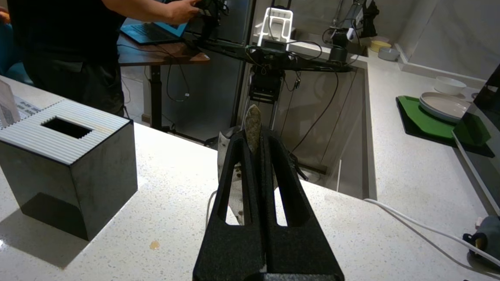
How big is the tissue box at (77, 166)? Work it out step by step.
Physical span ~ 20.6 cm
Edges: (49, 107), (105, 224)
Span in pixels = sqrt((105 - 49)**2 + (224 - 107)**2) = 130 px
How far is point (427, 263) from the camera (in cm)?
46.6
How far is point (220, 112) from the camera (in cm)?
177.9
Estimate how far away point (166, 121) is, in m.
1.970
